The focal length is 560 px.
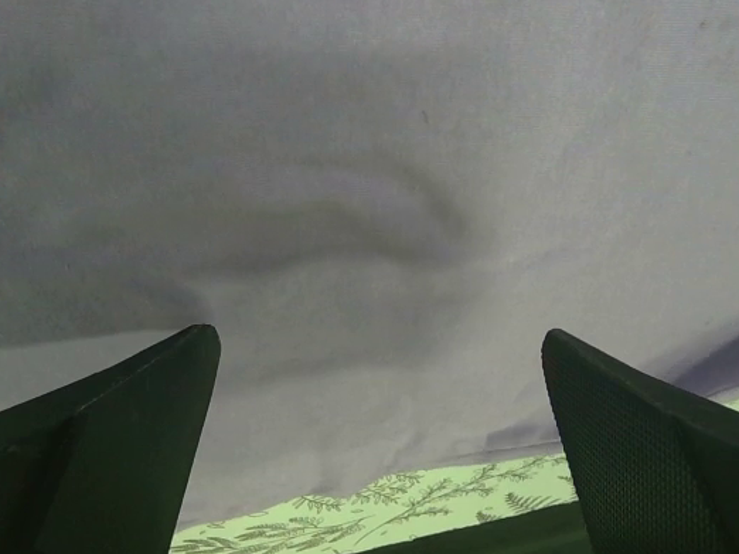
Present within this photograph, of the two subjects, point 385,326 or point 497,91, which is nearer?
point 497,91

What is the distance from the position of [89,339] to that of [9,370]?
0.078ft

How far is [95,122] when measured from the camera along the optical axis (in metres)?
0.11

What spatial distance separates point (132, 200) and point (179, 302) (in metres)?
0.03

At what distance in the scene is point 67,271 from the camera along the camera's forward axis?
0.14 m

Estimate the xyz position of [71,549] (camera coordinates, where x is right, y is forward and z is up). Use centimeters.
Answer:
(-4.4, 8.2, -4.0)

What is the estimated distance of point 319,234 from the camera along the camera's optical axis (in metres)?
0.15

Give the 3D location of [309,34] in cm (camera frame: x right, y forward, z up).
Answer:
(-1.2, 11.3, 4.9)

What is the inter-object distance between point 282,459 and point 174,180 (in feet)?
0.41

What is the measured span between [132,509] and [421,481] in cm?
17.5

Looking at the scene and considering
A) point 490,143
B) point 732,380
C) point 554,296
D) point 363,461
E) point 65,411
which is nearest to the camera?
point 65,411

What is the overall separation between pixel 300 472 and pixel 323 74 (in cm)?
15.7

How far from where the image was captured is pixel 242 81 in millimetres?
116

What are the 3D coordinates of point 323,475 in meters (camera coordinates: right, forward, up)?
(-0.018, 0.225, -0.080)

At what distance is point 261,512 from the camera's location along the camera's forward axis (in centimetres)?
24.0

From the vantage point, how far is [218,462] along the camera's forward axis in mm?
201

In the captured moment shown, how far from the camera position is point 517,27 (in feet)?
0.40

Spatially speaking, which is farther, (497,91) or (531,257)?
(531,257)

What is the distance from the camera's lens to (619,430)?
0.327ft

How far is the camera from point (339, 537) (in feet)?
0.89

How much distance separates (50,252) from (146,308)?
2.8cm

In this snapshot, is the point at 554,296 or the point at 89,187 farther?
the point at 554,296

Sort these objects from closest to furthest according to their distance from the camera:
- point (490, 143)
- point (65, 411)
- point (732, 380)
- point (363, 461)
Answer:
point (65, 411) → point (490, 143) → point (363, 461) → point (732, 380)
